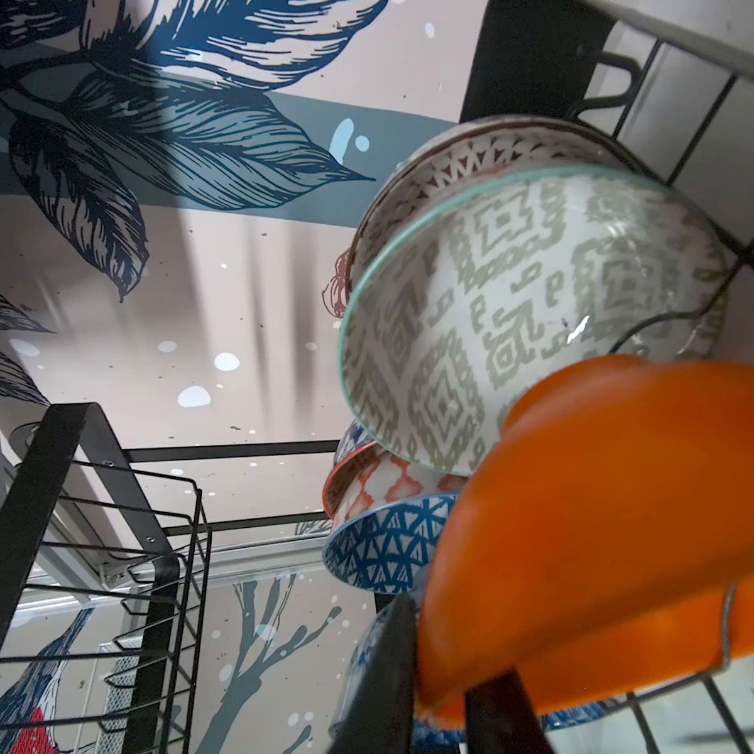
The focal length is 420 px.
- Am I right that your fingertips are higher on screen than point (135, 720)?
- yes
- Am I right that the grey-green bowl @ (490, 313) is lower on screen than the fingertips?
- no
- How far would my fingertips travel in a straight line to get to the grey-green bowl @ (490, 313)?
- 9.9 cm
